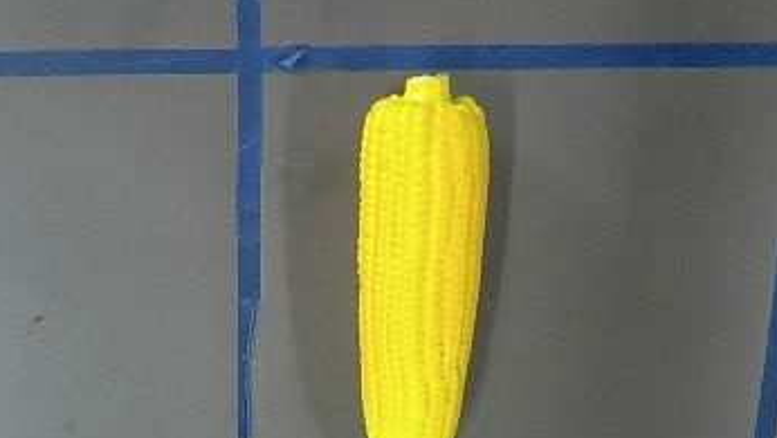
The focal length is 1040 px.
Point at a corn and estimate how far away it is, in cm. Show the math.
Pixel: (425, 138)
Endpoints: (361, 294), (477, 298)
Size in the image = √((477 - 361)² + (298 - 294)²) = 116 px
Real size ≈ 4.7 cm
Depth = focal length · real size / size in the image = 1040 · 4.7 / 116 = 42.1 cm
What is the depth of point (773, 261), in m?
0.45
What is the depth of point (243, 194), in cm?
44.3
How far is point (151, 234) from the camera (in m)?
0.45
